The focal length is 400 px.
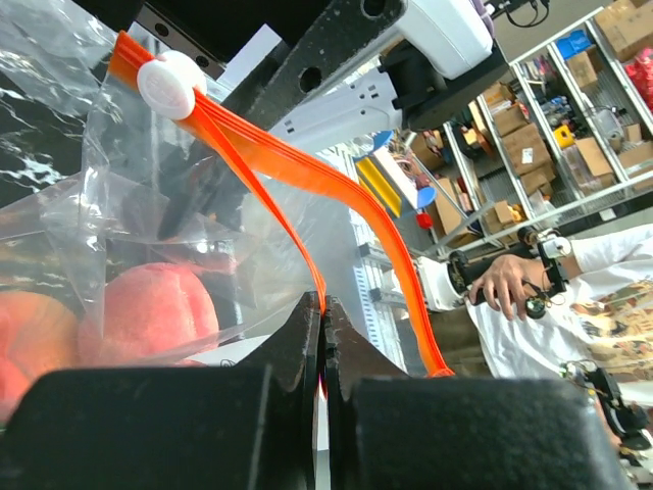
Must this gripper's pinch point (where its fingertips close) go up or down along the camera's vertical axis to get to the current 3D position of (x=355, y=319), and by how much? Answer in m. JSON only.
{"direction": "down", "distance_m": 0.123}

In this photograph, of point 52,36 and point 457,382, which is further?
point 52,36

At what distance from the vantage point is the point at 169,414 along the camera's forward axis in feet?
0.10

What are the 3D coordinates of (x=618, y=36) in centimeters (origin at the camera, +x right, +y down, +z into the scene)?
(255.5, -186.7, 346.1)

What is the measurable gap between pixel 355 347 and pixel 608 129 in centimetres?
420.7

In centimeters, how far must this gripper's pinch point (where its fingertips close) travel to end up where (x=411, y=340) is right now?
84.4

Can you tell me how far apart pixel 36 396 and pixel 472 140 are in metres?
4.24

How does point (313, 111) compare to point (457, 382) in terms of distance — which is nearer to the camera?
point (457, 382)

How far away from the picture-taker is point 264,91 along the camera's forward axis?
0.15 metres

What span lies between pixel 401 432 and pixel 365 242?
3.098 ft

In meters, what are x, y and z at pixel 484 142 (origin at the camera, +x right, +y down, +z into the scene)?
(1.510, -1.028, 3.828)

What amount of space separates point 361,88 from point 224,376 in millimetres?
439

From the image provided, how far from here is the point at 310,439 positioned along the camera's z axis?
6.2 cm

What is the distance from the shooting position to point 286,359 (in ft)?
0.27

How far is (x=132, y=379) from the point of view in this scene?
3.4 cm

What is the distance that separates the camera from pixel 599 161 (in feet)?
10.92

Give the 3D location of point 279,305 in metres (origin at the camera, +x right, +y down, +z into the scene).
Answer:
(-0.079, 0.092, 0.646)

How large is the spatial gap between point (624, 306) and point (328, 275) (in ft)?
2.44

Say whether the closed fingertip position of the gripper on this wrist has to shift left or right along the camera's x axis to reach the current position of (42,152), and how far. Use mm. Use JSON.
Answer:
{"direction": "left", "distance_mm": 322}

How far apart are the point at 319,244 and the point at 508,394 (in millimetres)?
782

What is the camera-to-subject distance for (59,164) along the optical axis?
17.97 inches

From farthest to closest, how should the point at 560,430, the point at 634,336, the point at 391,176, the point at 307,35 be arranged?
the point at 391,176
the point at 634,336
the point at 307,35
the point at 560,430

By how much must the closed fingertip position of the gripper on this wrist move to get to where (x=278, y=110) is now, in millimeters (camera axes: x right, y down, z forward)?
(-18, -73, 7)

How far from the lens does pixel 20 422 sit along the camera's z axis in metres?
0.03

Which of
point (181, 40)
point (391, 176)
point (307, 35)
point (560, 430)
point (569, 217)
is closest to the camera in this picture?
point (560, 430)

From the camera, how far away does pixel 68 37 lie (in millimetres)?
494

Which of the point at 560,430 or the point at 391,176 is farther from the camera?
the point at 391,176
